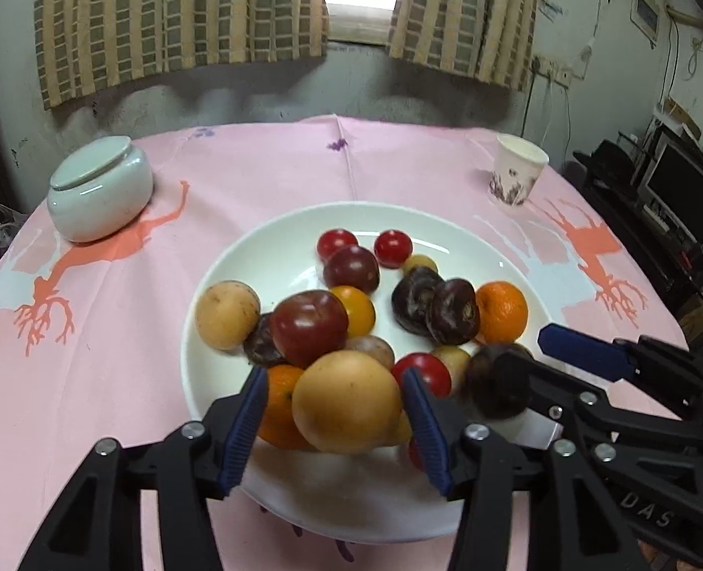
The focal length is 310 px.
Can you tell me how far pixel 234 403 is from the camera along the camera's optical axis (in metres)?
0.090

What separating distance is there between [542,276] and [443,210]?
131 mm

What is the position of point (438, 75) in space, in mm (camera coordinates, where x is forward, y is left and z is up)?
(792, -285, 667)

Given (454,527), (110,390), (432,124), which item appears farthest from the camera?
(432,124)

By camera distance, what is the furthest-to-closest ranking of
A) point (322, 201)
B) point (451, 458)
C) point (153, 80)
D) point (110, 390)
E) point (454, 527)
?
point (153, 80) → point (322, 201) → point (110, 390) → point (454, 527) → point (451, 458)

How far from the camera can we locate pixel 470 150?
1.504 ft

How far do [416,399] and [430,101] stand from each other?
1.028m

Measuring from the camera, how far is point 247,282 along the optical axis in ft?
0.709

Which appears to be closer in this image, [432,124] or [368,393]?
[368,393]

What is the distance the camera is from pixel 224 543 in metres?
0.112

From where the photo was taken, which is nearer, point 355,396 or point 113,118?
point 355,396

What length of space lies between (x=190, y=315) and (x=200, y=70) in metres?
0.881

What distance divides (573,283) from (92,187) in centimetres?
51.0

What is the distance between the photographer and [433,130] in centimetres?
50.4

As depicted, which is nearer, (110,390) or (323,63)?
(110,390)

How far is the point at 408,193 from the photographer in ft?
1.122

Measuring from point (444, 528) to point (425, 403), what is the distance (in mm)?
76

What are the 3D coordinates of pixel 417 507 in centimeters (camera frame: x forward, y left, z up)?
(12.7, -3.6, -11.4)

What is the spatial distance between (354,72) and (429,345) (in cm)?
87.9

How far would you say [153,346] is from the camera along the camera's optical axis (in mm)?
184

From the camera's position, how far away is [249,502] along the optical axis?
132mm

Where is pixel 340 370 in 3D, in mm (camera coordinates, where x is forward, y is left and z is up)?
(113, 4, -32)

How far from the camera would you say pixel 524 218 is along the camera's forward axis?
13.61 inches
